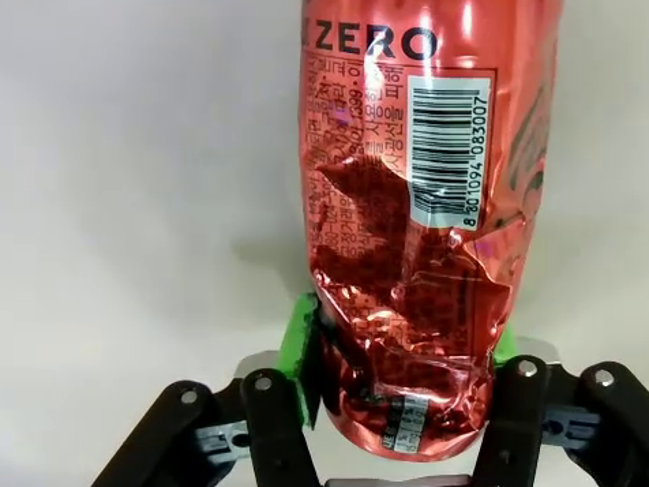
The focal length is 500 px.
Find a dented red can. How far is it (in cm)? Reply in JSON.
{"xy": [424, 178], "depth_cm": 9.1}
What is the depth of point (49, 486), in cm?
21.2
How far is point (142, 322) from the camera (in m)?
0.157
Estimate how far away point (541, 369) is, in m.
0.104
